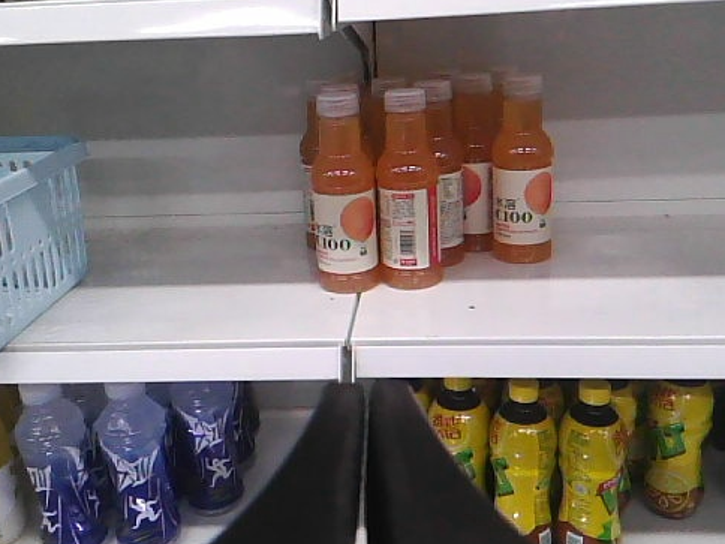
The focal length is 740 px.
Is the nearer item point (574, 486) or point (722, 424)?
point (574, 486)

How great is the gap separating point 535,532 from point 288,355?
13.24 inches

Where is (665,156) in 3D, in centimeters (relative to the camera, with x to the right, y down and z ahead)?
(37.0, -14.1, 90.3)

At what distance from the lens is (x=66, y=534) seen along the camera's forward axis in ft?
2.708

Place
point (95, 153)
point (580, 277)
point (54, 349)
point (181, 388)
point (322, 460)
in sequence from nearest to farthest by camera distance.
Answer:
1. point (322, 460)
2. point (54, 349)
3. point (580, 277)
4. point (181, 388)
5. point (95, 153)

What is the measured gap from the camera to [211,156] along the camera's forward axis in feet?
3.146

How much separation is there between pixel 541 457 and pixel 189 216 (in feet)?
1.760

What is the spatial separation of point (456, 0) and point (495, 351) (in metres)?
0.288

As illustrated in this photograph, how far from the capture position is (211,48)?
35.82 inches

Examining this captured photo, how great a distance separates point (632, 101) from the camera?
888mm

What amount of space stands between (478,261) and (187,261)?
0.335 metres

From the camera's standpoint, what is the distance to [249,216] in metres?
0.975

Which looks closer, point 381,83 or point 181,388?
point 381,83

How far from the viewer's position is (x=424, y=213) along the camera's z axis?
72.2cm

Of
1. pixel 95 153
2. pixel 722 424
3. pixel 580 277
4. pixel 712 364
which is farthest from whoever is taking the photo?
pixel 95 153

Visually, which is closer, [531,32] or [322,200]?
[322,200]

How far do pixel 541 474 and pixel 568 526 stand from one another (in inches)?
2.76

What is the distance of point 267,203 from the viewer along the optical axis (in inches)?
38.19

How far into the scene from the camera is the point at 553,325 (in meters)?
0.659

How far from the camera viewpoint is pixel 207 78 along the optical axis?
36.45 inches

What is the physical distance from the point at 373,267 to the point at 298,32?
27.5 cm

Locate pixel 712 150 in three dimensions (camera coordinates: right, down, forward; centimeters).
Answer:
(42.2, -14.7, 89.4)

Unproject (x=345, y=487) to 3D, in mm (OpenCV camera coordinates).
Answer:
(-2, 24, 85)
